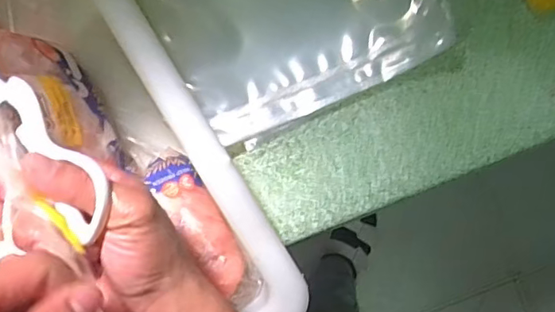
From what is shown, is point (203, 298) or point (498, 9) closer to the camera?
point (203, 298)

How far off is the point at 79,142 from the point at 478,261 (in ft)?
3.69

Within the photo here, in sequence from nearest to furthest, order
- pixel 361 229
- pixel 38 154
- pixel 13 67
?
pixel 38 154 → pixel 13 67 → pixel 361 229

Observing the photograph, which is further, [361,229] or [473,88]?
[361,229]

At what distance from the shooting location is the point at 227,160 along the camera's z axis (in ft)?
1.38

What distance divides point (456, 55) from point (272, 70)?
0.602 feet

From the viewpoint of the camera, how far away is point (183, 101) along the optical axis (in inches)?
16.84

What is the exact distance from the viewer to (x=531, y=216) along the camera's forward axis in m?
1.46

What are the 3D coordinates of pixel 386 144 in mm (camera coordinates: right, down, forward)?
(107, -12, 490)

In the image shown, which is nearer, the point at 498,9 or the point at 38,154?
the point at 38,154

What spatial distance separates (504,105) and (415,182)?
11.8cm

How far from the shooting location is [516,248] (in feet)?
4.40

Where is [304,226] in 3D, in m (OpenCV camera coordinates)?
(0.028, 0.067, 0.490)

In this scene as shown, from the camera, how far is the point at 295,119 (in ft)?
1.60

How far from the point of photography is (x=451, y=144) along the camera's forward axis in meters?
0.49

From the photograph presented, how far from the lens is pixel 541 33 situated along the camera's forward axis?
0.48m

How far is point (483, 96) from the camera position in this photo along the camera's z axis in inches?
19.09

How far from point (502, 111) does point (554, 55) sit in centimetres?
7.9

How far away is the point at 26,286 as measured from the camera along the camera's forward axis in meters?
0.26

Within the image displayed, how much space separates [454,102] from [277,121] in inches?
6.91

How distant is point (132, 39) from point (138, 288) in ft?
0.68

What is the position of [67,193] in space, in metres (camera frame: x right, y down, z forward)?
(-0.117, 0.021, 0.308)

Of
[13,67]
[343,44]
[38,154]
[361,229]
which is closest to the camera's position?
[38,154]
